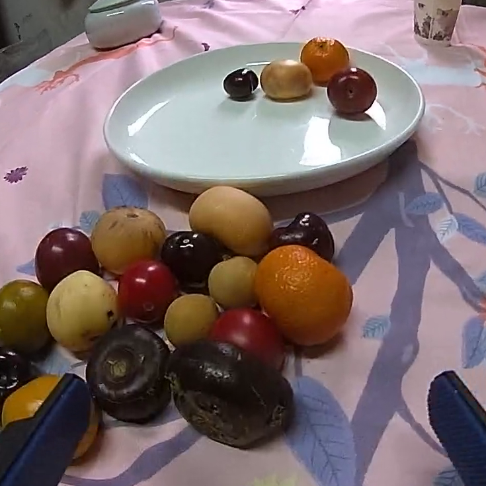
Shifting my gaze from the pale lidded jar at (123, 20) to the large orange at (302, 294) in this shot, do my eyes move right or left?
right
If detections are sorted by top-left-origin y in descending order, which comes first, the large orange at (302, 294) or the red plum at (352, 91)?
the large orange
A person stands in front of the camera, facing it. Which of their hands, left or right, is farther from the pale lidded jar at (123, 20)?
left
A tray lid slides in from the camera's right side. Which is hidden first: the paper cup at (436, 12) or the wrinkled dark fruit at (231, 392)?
the paper cup
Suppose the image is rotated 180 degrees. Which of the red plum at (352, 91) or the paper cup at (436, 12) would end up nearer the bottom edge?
the paper cup
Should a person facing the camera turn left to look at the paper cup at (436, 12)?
yes
